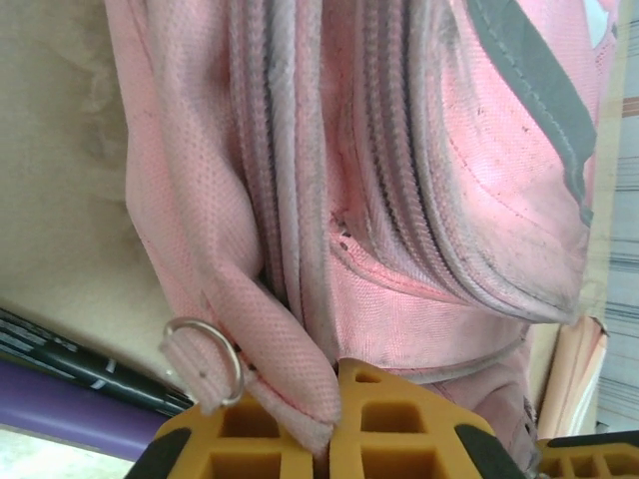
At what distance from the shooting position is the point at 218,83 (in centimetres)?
6.7

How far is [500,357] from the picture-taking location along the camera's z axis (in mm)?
153

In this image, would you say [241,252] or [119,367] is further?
[119,367]

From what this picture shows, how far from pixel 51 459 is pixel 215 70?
0.122m

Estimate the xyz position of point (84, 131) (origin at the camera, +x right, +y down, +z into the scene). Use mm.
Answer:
(-69, -32, 115)

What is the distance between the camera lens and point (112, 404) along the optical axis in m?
0.117

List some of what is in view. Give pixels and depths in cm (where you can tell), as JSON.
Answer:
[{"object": "purple pen", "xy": [70, 420], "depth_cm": 10.8}, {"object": "black pen", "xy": [85, 363], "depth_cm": 11.3}, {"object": "small metal ring", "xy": [238, 368]}]

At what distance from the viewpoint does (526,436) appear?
0.137 m

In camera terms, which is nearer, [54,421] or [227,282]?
[227,282]

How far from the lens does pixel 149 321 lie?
0.432 ft

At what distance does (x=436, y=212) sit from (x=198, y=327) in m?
0.059

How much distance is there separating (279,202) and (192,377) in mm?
33

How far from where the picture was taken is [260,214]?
0.240 ft

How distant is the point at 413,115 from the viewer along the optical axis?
8.3 centimetres

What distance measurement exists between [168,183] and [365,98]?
45mm

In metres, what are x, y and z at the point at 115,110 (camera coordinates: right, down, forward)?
(-0.062, -0.040, 0.120)

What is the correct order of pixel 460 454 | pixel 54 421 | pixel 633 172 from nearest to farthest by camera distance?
pixel 460 454, pixel 54 421, pixel 633 172

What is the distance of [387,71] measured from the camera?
81 millimetres
